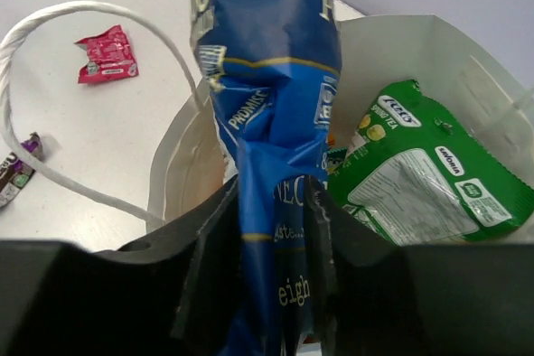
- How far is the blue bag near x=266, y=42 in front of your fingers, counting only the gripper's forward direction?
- About 0.017 meters
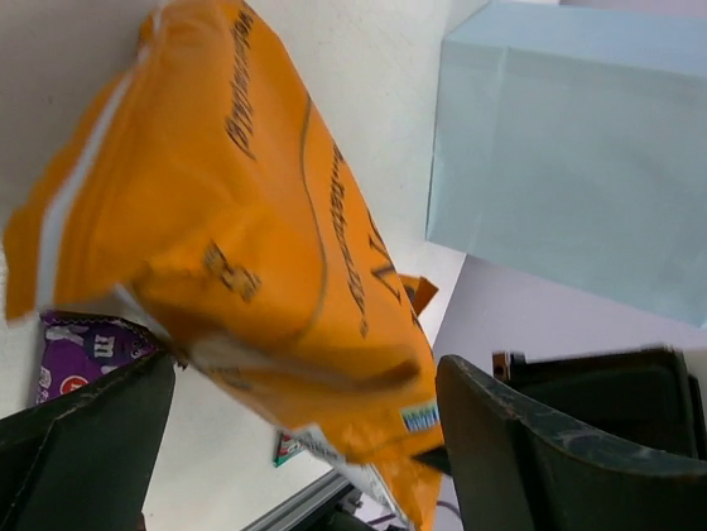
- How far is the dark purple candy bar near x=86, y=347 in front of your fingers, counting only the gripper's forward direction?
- About 0.028 meters
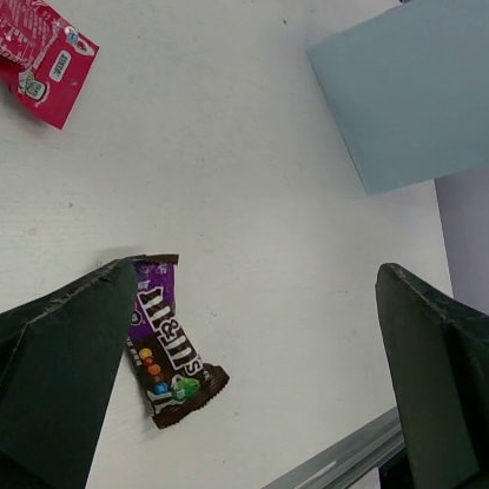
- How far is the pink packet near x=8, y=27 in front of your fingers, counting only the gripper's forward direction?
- About 0.183 meters
